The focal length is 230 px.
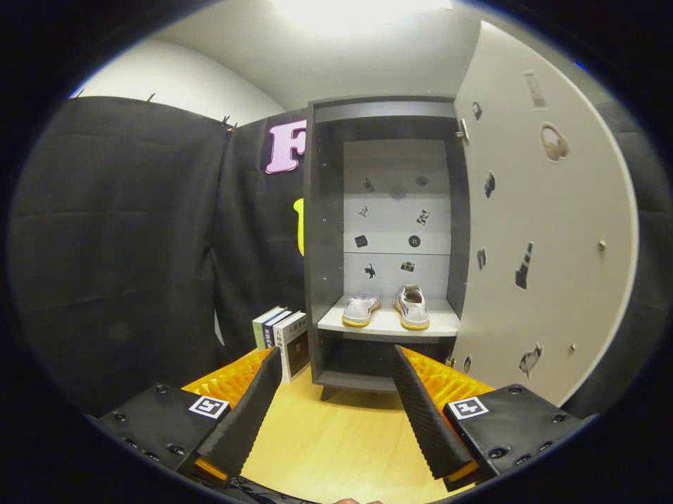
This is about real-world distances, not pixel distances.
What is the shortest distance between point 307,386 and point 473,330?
1.787 ft

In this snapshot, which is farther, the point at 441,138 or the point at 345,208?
the point at 345,208

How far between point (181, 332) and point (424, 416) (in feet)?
3.438

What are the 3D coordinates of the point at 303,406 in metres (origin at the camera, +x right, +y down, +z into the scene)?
(-0.099, 0.498, 0.504)

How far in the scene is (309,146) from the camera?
456mm

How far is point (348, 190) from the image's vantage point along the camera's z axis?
0.748 meters

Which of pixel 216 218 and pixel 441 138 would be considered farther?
pixel 216 218

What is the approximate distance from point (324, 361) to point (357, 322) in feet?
0.654

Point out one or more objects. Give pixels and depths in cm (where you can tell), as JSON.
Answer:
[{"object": "shoe cabinet", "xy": [327, 231], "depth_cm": 59.1}, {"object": "wooden table", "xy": [338, 434]}]

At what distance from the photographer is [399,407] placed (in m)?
0.482

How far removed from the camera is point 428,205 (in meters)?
0.676

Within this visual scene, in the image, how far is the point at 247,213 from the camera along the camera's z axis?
0.960 meters

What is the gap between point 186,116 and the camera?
0.741 m

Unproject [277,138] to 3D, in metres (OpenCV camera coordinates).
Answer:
(-0.274, -0.605, 0.925)

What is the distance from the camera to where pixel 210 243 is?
0.977m

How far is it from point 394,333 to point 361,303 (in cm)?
10.5

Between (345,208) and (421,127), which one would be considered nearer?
(421,127)

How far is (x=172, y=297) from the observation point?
0.767 metres
